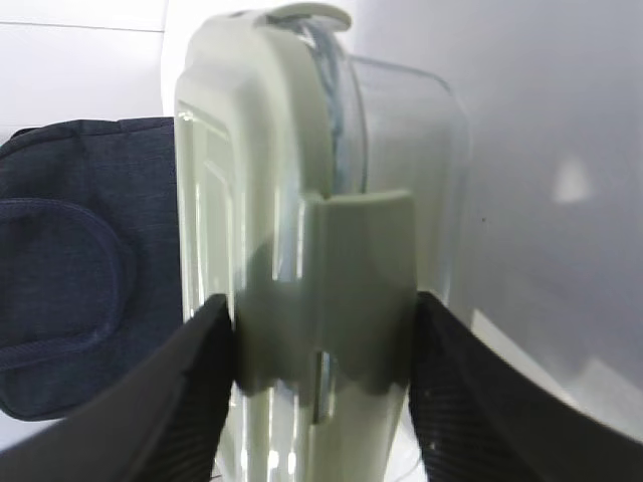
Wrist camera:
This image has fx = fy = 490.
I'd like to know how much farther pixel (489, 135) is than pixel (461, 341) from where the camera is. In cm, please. 3.0 cm
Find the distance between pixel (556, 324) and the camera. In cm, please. 10.8 cm
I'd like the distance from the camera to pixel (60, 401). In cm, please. 37.0 cm
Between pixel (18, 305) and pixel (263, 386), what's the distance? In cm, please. 34.0 cm
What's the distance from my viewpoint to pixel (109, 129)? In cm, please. 41.7 cm
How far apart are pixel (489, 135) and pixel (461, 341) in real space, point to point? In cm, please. 5.6 cm
